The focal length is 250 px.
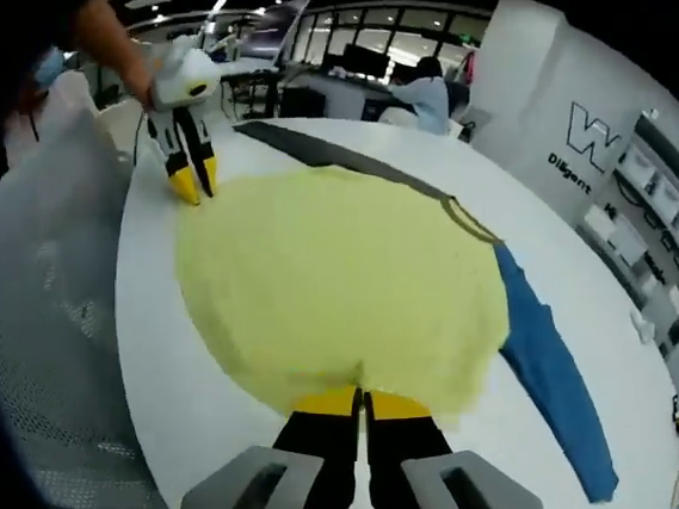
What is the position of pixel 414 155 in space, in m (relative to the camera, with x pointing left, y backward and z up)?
(-0.181, -0.572, 0.248)

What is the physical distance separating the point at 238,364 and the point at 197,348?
3.4 centimetres

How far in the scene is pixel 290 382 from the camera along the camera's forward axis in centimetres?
15.6

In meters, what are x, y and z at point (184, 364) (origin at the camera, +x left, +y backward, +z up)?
(0.114, -0.144, -0.076)

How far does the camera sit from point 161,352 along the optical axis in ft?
0.474

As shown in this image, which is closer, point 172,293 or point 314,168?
point 172,293

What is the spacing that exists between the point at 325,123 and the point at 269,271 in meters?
0.534

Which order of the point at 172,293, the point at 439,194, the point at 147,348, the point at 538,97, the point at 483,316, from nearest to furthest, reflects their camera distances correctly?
the point at 147,348 < the point at 172,293 < the point at 483,316 < the point at 439,194 < the point at 538,97

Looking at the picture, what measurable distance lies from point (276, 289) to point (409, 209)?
0.763 feet

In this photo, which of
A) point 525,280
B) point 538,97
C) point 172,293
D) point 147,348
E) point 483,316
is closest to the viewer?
point 147,348

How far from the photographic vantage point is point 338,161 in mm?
426

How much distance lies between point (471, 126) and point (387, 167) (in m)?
1.935

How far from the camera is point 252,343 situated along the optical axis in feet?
0.558

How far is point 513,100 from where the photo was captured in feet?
5.395

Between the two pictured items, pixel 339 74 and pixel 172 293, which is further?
pixel 339 74

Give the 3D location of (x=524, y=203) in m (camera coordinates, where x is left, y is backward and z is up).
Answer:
(-0.554, -0.606, 0.168)

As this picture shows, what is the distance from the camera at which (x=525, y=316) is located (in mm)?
245

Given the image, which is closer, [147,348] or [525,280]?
[147,348]

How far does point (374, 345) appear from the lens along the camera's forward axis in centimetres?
19.0

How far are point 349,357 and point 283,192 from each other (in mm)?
226

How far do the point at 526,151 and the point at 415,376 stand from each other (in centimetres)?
270.2

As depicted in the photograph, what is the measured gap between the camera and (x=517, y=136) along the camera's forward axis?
5.952 feet

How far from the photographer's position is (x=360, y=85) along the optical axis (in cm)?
195.8
